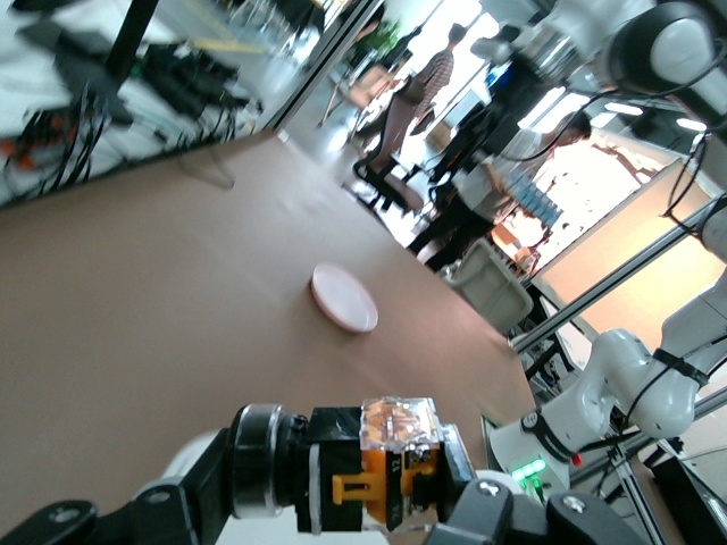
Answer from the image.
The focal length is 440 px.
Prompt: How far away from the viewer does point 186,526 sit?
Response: 3.7 inches

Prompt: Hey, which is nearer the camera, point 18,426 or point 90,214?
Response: point 18,426

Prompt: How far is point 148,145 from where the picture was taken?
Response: 34.7 inches

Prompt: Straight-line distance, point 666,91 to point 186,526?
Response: 30.9 inches

